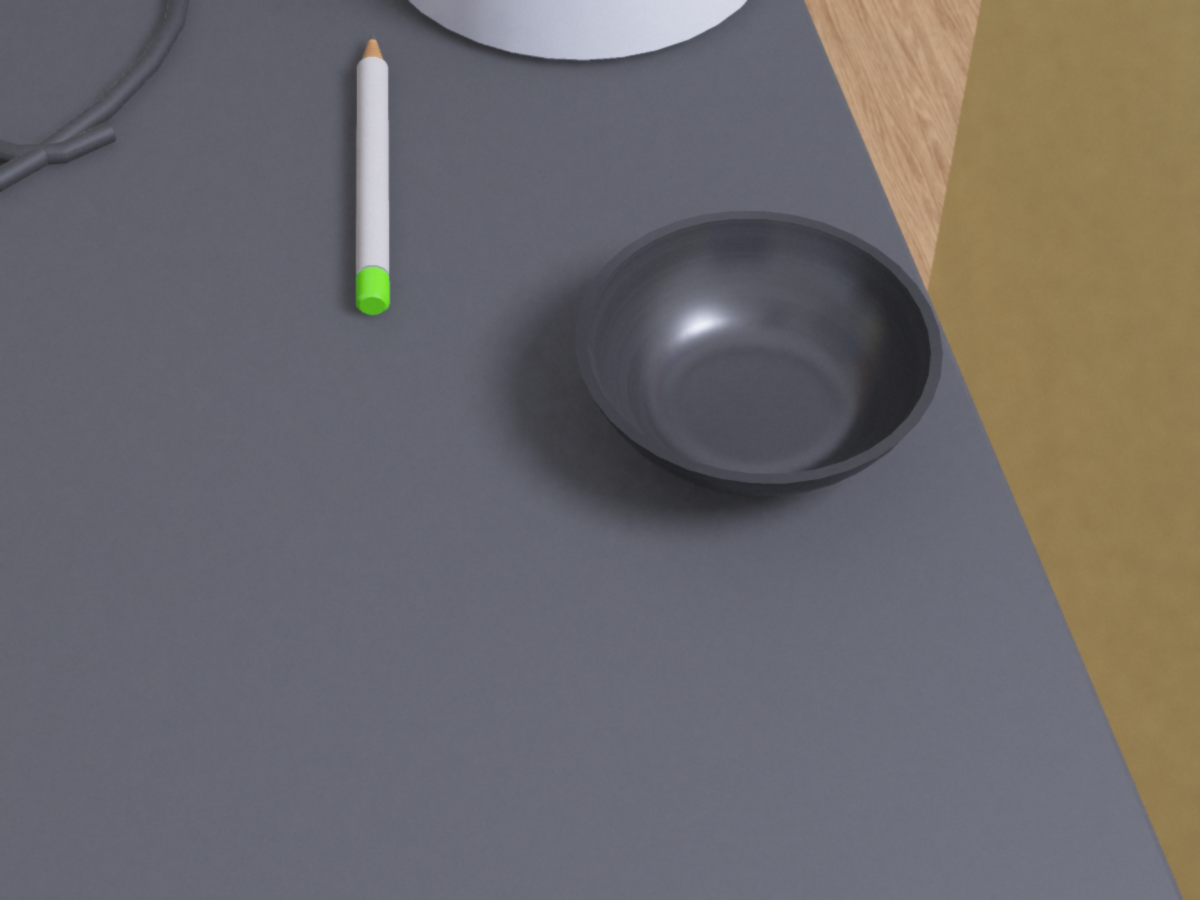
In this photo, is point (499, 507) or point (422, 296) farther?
point (422, 296)

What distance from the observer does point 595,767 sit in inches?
22.96

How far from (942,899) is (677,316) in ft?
0.58

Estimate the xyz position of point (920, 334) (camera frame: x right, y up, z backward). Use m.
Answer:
(0.082, 0.030, -0.638)

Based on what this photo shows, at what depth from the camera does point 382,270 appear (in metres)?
0.67

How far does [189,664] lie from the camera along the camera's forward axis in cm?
59.9

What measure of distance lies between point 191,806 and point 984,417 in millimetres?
869

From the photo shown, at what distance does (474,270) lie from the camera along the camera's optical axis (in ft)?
2.25

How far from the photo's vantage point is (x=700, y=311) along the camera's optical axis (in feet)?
2.18

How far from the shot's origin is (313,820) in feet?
1.88

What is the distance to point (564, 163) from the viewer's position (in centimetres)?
71.3

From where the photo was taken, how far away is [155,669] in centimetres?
59.8

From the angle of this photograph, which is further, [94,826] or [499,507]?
[499,507]

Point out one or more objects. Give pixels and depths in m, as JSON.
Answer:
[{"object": "bowl", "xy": [758, 351], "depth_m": 0.663}]

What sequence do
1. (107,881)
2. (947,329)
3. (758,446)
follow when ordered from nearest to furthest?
(107,881), (758,446), (947,329)

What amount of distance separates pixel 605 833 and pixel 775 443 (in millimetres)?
122

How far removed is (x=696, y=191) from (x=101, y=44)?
184 mm

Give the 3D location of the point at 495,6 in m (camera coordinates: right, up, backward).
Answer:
(-0.030, 0.129, -0.726)
